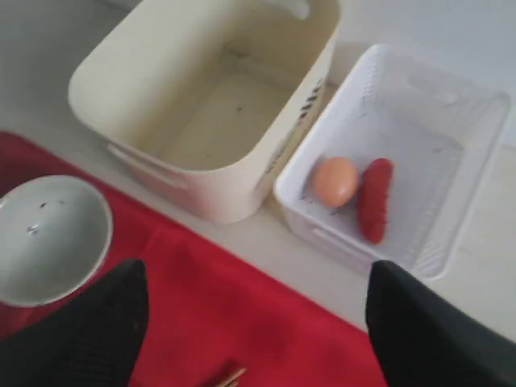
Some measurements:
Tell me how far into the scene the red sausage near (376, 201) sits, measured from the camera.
About 39.5 cm from the camera.

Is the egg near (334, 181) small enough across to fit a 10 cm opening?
Yep

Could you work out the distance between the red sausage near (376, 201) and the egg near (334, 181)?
It comes to 4.6 cm.

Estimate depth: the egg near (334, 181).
It's about 39.6 cm away.

